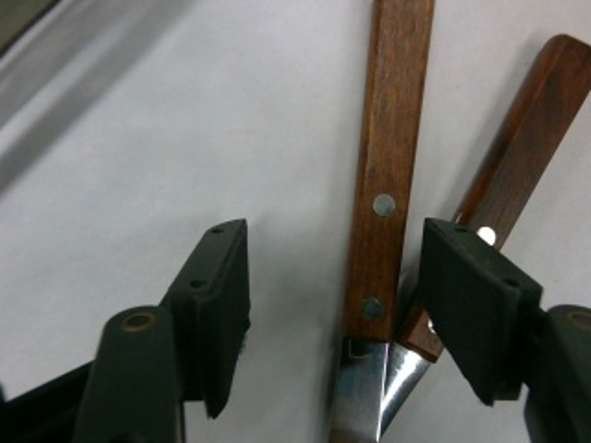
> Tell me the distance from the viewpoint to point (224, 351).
7.0 cm
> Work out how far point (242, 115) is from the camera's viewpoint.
11.3 cm
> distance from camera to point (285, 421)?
11.6 cm
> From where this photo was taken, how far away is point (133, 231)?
11.2 cm
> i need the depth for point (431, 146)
11.6 cm
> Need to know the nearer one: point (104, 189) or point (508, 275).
point (508, 275)
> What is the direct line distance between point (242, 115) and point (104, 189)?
4.3 cm
